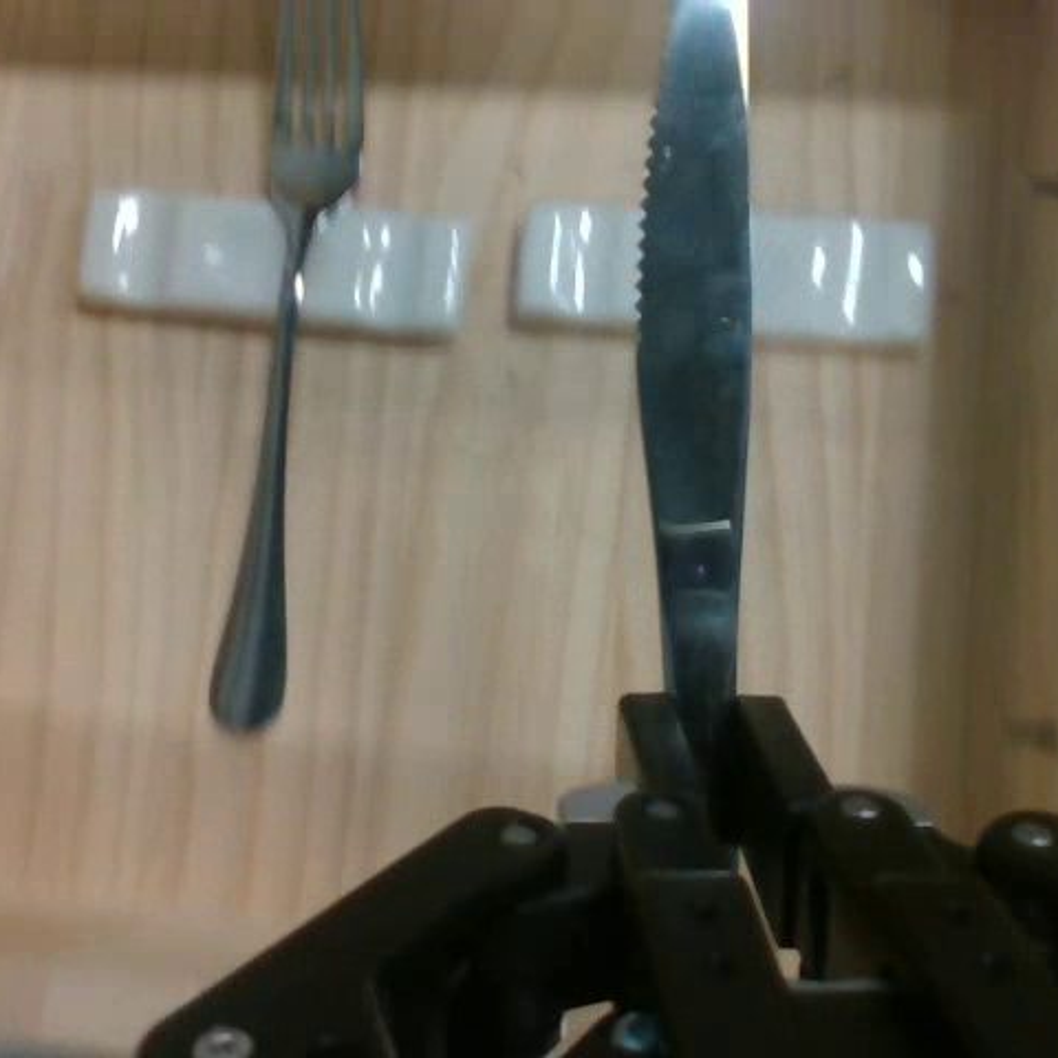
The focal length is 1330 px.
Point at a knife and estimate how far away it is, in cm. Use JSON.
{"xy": [695, 254], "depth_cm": 18.3}
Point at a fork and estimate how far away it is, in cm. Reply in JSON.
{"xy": [318, 98], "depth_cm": 40.3}
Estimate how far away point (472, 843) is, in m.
0.132
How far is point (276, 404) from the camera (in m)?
0.395
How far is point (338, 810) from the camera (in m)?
0.377
